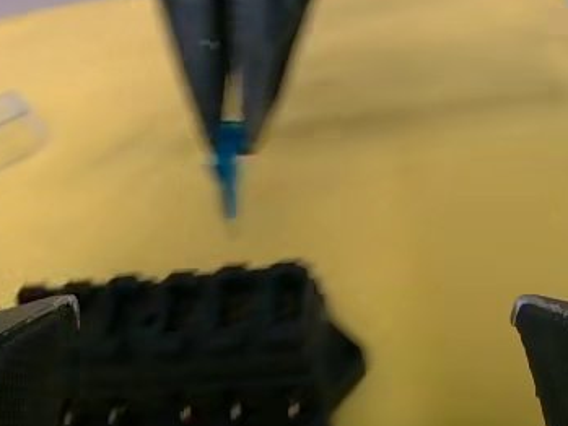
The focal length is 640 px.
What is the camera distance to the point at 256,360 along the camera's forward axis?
0.497ft

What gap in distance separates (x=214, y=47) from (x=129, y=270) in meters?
0.12

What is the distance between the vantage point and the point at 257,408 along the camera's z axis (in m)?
0.16

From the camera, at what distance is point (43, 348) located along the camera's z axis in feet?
0.27

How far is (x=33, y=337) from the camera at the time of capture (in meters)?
0.08

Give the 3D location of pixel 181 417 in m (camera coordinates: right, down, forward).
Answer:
(-0.026, 0.051, 0.159)

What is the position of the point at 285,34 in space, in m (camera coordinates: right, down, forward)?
(0.000, -0.035, 0.133)

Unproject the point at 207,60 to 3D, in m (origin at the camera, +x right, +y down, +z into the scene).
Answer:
(-0.016, -0.031, 0.134)

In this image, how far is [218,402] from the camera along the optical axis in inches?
6.18

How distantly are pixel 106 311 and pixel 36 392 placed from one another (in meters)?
0.09

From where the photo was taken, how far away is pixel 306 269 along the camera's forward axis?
169mm

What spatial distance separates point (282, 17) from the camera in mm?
131

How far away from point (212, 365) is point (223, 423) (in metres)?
0.02

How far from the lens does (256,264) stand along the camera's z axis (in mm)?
218

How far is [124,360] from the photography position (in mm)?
157
